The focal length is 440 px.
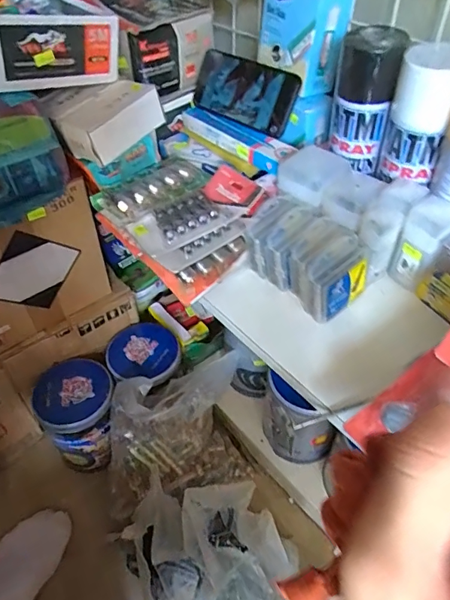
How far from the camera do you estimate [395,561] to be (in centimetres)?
11.2

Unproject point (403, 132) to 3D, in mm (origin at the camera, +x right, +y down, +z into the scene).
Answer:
(174, -164, 433)

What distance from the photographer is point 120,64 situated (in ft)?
1.876

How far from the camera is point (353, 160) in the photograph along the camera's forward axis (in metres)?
0.503

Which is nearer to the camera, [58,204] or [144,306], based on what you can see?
[58,204]

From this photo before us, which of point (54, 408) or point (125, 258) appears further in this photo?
point (125, 258)

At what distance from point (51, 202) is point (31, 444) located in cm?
43.8

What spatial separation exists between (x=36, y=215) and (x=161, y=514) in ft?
1.305

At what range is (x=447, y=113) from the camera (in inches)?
16.13

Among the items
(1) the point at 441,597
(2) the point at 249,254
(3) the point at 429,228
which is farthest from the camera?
(2) the point at 249,254

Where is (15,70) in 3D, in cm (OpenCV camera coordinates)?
(-23.9, -26.0, 50.3)

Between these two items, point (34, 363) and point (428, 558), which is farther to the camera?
point (34, 363)

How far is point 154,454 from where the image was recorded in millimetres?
627

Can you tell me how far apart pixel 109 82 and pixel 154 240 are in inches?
9.39

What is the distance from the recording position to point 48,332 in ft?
2.161

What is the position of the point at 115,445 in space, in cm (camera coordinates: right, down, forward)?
(-15.7, 20.7, 63.2)

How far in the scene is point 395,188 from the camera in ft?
1.476

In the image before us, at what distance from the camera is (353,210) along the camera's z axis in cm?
46.7

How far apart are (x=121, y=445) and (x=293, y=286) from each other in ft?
1.137

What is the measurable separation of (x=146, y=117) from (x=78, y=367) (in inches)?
15.04

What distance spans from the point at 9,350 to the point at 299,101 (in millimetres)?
520

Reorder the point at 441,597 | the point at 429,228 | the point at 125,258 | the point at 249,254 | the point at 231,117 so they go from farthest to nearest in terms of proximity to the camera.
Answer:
the point at 125,258, the point at 231,117, the point at 249,254, the point at 429,228, the point at 441,597

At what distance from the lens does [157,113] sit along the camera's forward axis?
0.556 m
